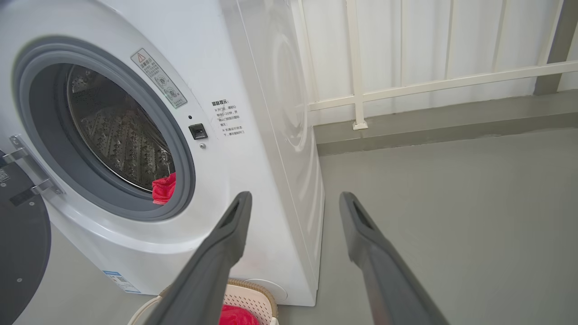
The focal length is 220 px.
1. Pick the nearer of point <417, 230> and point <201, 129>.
point <201, 129>
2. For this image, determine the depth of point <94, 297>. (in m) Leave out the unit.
0.687
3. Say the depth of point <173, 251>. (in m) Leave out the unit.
0.466
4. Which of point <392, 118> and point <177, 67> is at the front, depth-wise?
point <177, 67>
